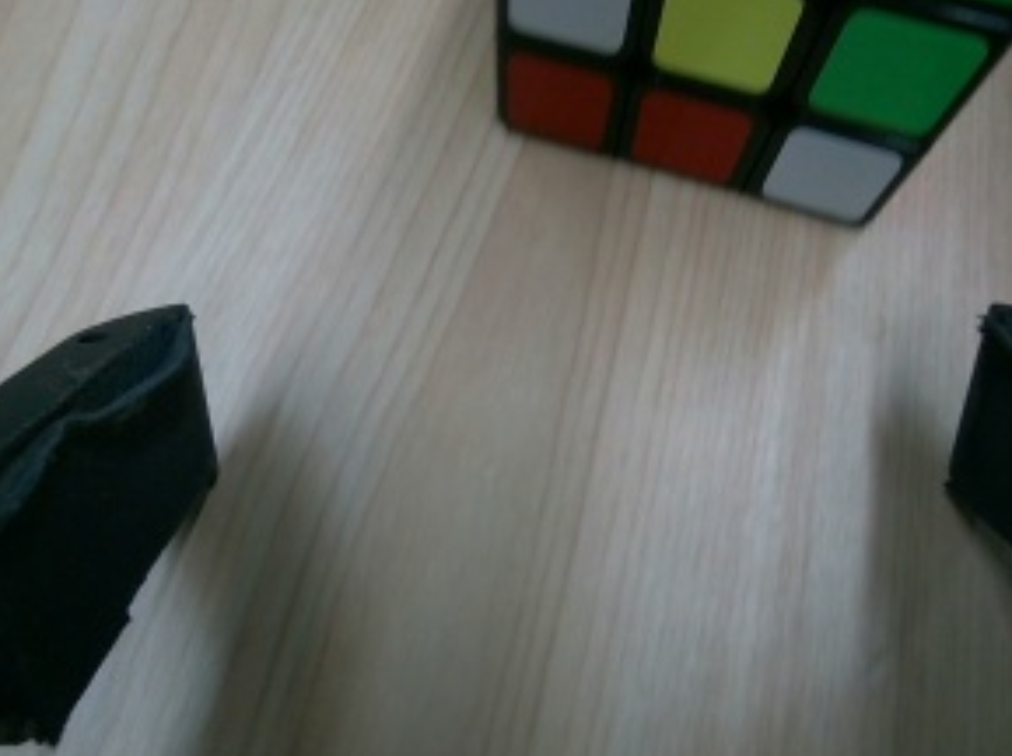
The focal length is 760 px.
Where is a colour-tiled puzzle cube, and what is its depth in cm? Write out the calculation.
Position in the image: (761, 64)
Edge pixels: (502, 78), (982, 78)
Apparent size = 982 - 502 = 480 px
True size ~ 5.9 cm
Depth = focal length * true size / apparent size = 760 * 5.9 / 480 = 9.3 cm
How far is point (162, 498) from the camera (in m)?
0.074
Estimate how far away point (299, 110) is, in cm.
11.7
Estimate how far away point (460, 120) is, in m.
0.116
